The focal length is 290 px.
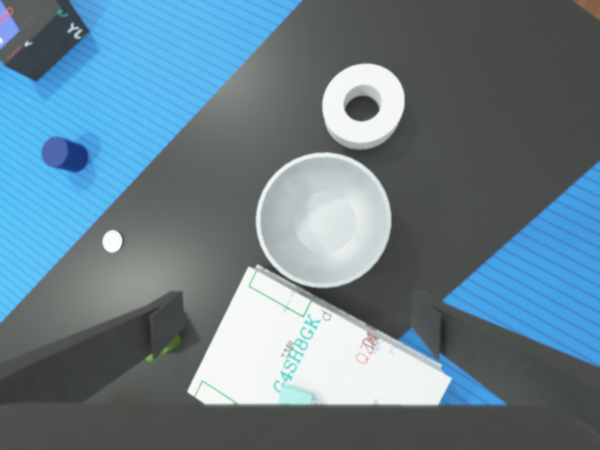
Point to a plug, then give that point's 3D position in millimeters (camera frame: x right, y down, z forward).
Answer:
(295, 396), at (-3, 134, 228)

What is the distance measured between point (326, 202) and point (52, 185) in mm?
300

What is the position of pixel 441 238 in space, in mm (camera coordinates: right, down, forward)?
(119, 11, 244)

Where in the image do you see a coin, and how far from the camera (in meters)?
(112,241), 0.296 meters

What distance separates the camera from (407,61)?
25.6 cm

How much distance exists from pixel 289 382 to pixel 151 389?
0.147 m

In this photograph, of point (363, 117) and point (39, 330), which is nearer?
point (363, 117)

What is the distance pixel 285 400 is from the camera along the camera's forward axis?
0.753 ft

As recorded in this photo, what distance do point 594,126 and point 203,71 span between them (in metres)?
0.343

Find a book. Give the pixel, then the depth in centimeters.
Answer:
(307, 352), 23.5 centimeters

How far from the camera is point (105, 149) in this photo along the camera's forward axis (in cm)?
30.6

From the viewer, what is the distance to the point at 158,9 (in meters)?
0.304

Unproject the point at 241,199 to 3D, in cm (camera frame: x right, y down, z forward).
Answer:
(-5.6, -2.5, 27.6)

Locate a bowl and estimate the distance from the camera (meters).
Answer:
(323, 219), 0.258 meters

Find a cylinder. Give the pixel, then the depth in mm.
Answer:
[64,155], 287 mm

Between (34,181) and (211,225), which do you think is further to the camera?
(34,181)

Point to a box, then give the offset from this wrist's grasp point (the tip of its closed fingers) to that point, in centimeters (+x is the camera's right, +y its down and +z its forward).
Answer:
(37, 34), offset (-26.1, -22.9, 15.7)

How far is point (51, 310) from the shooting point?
307mm

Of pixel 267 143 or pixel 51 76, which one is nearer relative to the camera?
pixel 267 143

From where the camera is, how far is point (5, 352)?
314mm

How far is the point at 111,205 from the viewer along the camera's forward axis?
0.301m

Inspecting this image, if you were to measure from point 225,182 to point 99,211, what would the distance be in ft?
0.466

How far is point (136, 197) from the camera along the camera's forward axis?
11.66 inches
